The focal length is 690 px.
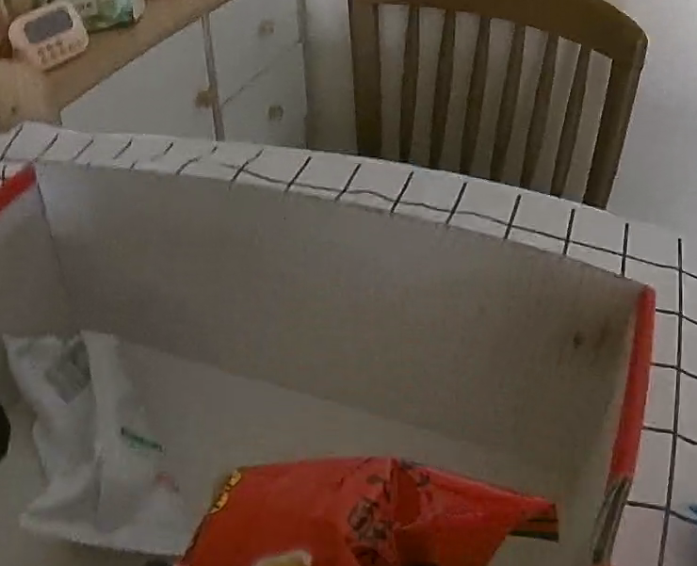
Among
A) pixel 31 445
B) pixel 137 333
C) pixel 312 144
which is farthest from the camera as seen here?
pixel 312 144

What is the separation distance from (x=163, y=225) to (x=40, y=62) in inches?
16.28

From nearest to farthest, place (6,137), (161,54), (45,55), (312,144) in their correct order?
(6,137), (45,55), (161,54), (312,144)

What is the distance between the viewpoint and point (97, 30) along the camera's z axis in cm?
70.1

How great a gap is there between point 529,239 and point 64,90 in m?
0.425

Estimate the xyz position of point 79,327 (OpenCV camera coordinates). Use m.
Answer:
(-0.142, 0.021, 0.354)

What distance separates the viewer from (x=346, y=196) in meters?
0.457

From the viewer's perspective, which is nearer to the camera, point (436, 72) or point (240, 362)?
point (240, 362)

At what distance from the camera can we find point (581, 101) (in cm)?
90.3

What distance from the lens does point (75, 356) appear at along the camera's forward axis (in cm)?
30.1

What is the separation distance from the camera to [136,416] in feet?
0.909

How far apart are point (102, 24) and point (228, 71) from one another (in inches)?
7.80

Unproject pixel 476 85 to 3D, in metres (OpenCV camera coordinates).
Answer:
(0.190, -0.299, 1.010)

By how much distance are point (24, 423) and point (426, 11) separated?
86.1 centimetres

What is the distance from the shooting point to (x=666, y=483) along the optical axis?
28.2cm

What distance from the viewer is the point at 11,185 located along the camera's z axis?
294 mm

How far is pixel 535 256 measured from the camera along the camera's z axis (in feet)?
0.780

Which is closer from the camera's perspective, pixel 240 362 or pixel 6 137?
pixel 240 362

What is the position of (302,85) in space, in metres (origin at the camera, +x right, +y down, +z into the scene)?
(-0.068, -0.319, 1.093)

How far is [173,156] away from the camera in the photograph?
500mm

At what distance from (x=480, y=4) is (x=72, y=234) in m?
0.777

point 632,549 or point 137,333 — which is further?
point 137,333

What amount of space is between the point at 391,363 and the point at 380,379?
11mm
